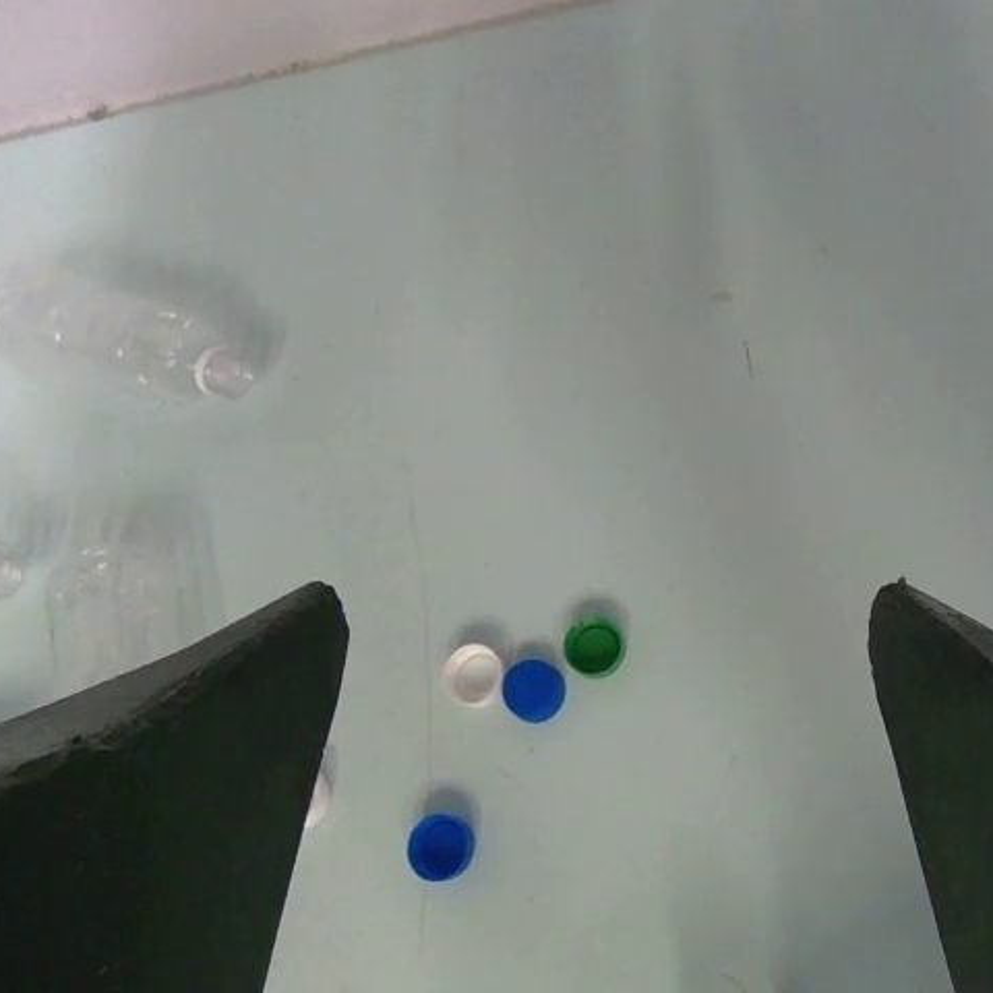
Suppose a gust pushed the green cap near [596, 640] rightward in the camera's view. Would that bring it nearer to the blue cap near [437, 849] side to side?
No.
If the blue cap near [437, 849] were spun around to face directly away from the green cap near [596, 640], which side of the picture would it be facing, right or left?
Left.
